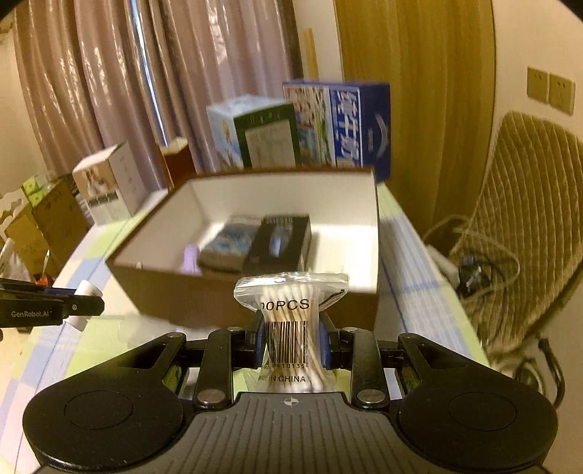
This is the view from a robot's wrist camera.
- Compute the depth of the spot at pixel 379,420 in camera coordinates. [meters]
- I'd say 0.048 meters.
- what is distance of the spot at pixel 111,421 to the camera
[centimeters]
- Estimated at 4.0 centimeters.
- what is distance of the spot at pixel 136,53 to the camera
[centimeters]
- Around 96.8 centimeters.
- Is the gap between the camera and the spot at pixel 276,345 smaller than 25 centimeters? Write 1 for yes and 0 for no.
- 1
